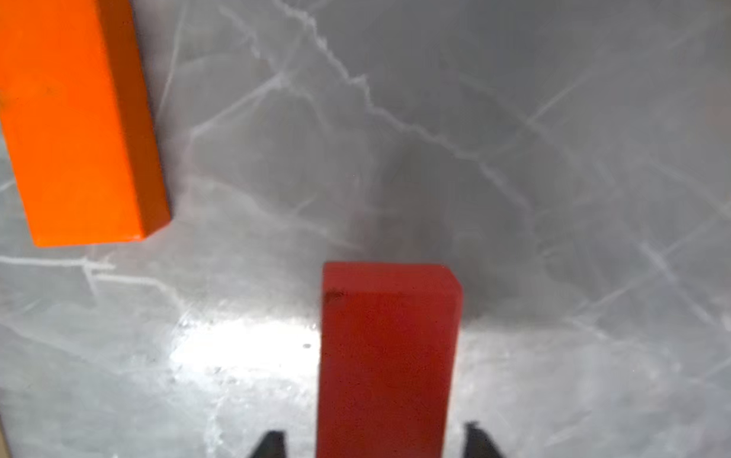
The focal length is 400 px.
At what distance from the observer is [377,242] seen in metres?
0.115

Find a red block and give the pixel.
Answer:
[382,396]

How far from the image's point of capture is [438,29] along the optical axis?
0.333 ft

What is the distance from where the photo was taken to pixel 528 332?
0.123m

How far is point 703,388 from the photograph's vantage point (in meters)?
0.128

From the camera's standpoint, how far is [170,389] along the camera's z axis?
0.126 m

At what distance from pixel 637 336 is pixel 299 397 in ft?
0.346

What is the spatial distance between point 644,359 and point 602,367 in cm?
1.3

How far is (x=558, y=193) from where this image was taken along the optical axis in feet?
0.368

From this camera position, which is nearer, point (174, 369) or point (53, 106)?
point (53, 106)

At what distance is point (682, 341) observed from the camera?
0.123 metres

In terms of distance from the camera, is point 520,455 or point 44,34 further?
point 520,455

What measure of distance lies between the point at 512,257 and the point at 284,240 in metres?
0.066

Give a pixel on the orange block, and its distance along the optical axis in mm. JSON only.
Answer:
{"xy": [53, 56], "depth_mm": 89}

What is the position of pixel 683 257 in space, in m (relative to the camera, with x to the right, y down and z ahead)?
(0.091, 0.008, 0.117)

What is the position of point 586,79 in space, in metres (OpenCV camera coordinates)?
(0.057, -0.036, 0.105)

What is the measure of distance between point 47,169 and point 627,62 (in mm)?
148

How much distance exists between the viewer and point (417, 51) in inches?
4.05
